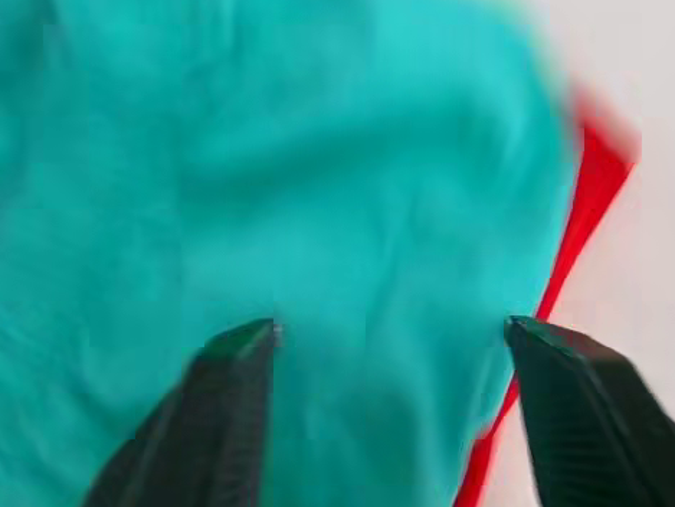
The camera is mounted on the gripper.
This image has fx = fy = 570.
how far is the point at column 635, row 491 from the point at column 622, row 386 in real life 1.4 cm
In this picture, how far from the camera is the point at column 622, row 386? 6.9 cm
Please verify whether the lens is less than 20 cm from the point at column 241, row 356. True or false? true
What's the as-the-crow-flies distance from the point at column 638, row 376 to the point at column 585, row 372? 0.7 cm
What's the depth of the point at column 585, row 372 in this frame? 7.2 cm
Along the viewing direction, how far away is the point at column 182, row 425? 6.8 cm
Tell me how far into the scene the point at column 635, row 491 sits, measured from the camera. 5.9 cm
